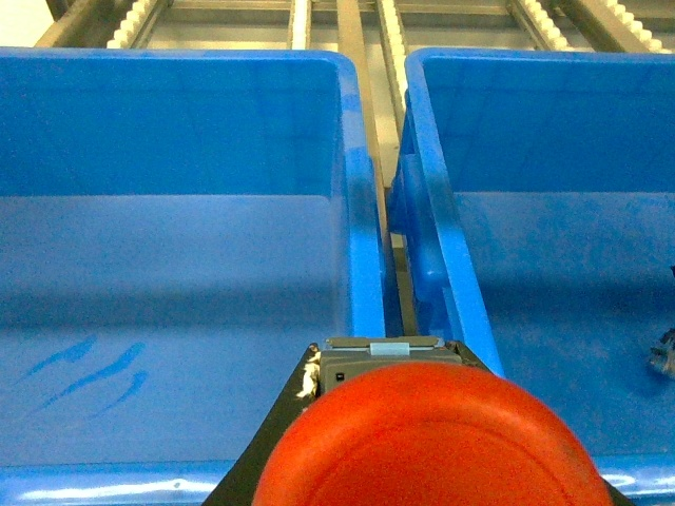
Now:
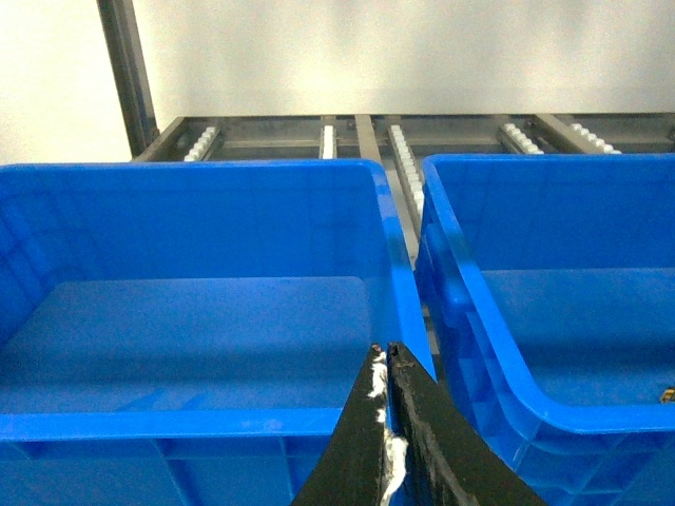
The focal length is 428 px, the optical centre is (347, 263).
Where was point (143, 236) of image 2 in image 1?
[55, 145]
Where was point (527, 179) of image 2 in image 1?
[538, 86]
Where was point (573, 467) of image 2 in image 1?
hidden
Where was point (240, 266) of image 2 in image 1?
[184, 182]
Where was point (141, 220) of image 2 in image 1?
[47, 126]
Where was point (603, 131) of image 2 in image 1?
[633, 1]
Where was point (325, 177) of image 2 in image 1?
[278, 76]
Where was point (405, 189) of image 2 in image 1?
[390, 74]
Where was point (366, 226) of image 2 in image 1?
[333, 139]
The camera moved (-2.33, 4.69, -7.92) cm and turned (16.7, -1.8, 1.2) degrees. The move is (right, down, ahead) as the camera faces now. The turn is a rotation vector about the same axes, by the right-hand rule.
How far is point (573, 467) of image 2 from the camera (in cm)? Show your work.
Match in image 1: hidden, so can't triangulate
Depth by eye ≈ 24.3 cm
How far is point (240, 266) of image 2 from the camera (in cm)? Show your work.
Match in image 1: (184, 182)
Lens distortion: small
Corrected for the turn = (184, 182) rotated by (-16.7, 1.8, -1.2) degrees = (201, 311)
Parallax in y = 311 - 266 = 45 px
Pixels from centre = 311 - 263 = 48 px
Depth = (focal length · move down - pixels from centre · move ahead) / parallax = (428 · 4.69 - 48 · (-7.92)) / 45 = (2007.32 - (-380.16)) / 45 = 2387.48 / 45 = 53.1 cm
